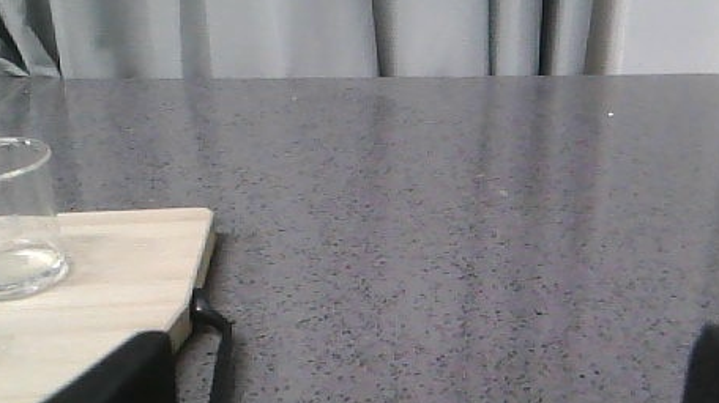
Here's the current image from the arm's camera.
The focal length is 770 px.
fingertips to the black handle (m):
0.26
